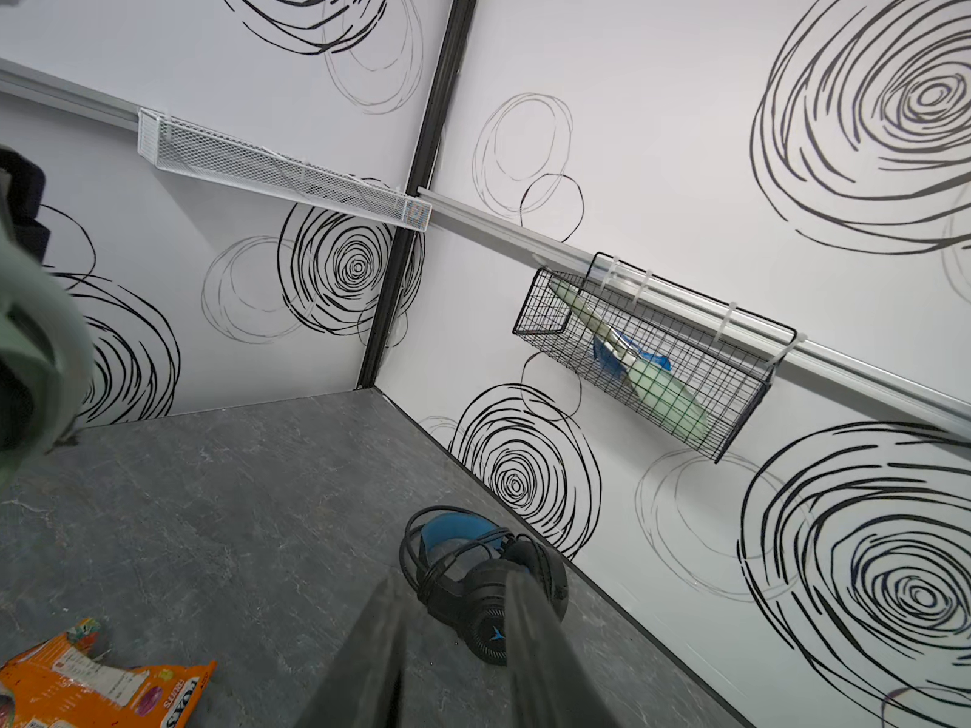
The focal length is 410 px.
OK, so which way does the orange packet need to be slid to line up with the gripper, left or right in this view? right
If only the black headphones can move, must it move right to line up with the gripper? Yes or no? no
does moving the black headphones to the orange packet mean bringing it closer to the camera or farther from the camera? closer
